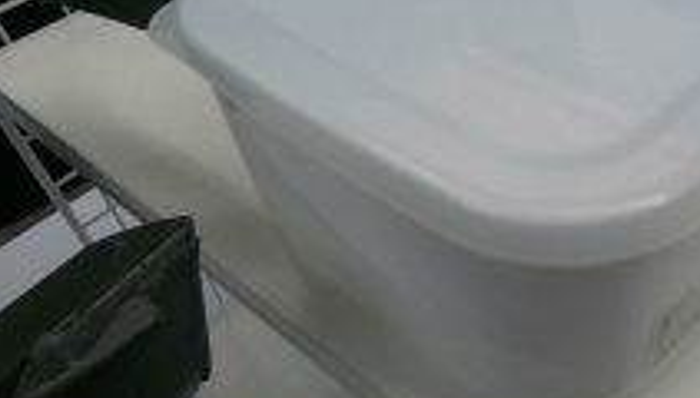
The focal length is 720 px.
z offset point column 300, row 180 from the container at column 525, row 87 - 1.3 inches
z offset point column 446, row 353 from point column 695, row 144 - 1.8 inches
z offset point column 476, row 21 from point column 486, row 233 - 1.4 inches
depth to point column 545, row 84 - 4.8 inches
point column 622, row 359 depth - 5.0 inches
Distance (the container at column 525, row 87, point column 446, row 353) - 2.4 inches
